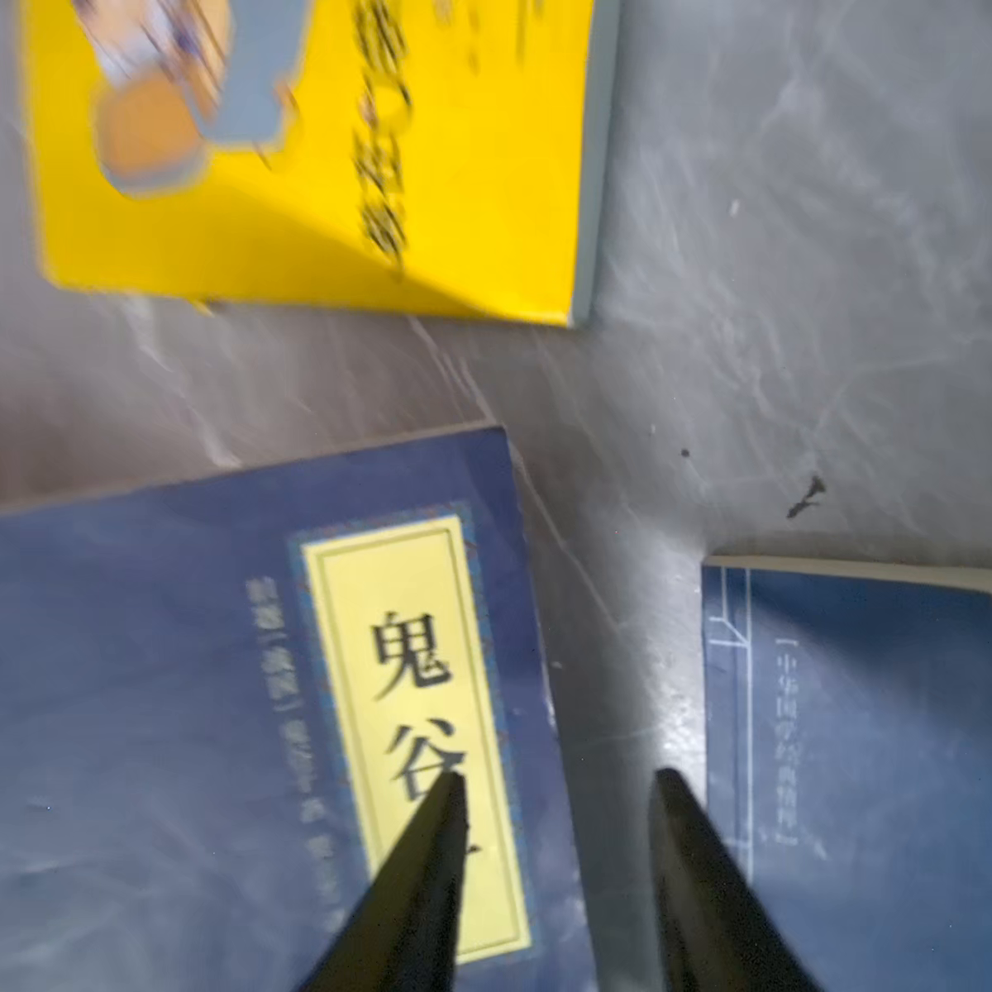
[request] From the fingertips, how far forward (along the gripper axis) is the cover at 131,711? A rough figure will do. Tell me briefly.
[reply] About 14 millimeters, forward only.
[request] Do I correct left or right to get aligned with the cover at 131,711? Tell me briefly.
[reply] Confirmed: left.
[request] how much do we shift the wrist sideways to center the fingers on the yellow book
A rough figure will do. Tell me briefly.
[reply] Around 58 millimeters left.
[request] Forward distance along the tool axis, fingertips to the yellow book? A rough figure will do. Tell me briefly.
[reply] 114 millimeters in the pointing direction.
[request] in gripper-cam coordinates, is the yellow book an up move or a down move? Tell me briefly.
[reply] Needs to go up.
